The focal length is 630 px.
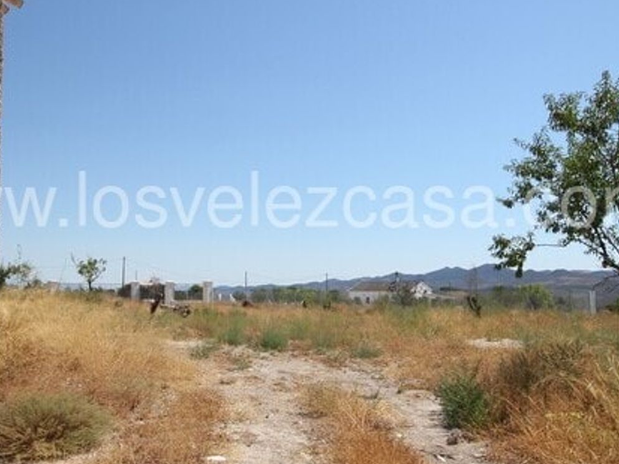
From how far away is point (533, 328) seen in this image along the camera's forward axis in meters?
15.1

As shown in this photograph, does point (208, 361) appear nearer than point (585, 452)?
No

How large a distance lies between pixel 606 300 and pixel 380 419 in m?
29.1

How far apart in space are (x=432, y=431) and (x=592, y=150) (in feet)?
12.0

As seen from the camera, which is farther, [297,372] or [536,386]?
[297,372]

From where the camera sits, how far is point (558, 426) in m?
5.44

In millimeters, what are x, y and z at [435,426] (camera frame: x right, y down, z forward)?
(1362, 2128, 6979)

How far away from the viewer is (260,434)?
243 inches

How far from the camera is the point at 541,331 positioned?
43.3 feet

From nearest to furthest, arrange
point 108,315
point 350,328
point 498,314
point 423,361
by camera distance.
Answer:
point 423,361 → point 108,315 → point 350,328 → point 498,314

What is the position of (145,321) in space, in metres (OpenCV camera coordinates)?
(-4.13, 2.24, 15.55)

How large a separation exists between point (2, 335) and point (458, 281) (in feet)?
229

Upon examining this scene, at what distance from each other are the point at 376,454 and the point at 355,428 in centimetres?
107

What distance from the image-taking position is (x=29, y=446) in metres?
5.01

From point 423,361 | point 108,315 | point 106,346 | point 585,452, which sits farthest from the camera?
point 108,315

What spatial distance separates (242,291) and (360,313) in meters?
38.0

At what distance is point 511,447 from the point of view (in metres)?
5.80

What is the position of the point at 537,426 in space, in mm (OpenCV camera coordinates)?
(2059, 1770, 5833)

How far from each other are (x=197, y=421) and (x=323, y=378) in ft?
13.5

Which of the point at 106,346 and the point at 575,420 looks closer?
the point at 575,420

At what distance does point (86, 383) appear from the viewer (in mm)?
7128

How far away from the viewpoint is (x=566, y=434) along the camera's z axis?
524 cm

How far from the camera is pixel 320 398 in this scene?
7554mm
